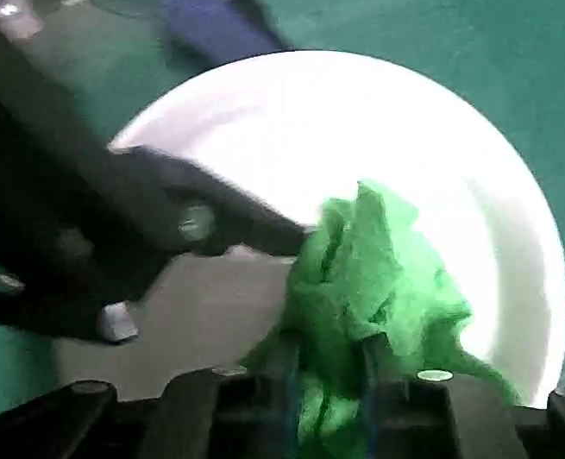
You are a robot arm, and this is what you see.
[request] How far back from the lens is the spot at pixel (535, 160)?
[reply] The depth is 209 millimeters.
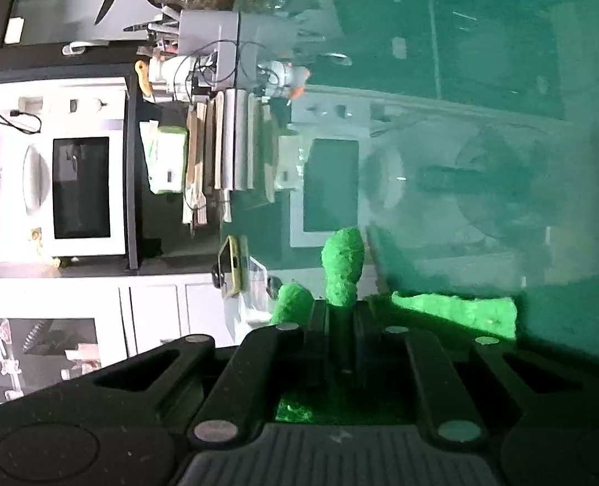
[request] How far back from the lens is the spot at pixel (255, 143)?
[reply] The depth is 435 millimeters.
